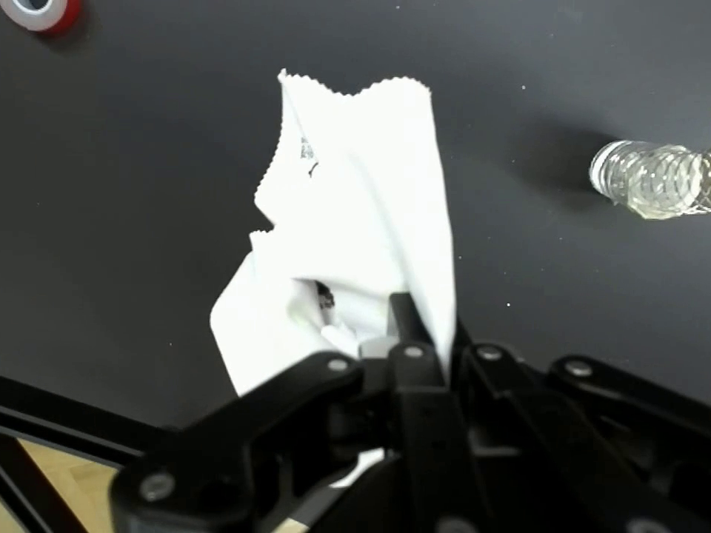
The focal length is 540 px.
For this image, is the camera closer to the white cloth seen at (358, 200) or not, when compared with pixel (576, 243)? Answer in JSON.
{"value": true}
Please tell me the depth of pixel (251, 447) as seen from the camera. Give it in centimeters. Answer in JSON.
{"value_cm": 9.3}
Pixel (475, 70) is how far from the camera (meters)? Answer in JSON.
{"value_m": 0.450}
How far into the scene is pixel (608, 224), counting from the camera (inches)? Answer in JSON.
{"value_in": 20.0}
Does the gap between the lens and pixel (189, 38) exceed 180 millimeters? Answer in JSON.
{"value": true}
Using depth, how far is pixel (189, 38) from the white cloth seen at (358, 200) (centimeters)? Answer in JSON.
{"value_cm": 31.9}
